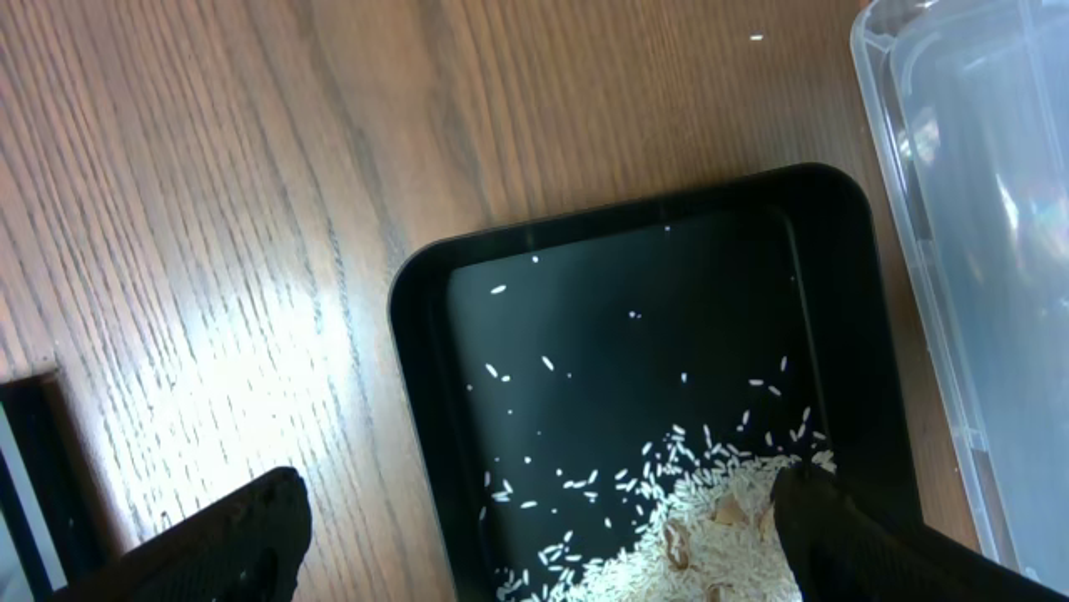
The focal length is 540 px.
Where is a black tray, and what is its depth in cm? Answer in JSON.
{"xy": [740, 261], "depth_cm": 24.2}
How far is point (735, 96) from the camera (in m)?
0.242
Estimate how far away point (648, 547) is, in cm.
24.3
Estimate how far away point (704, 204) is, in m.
0.227
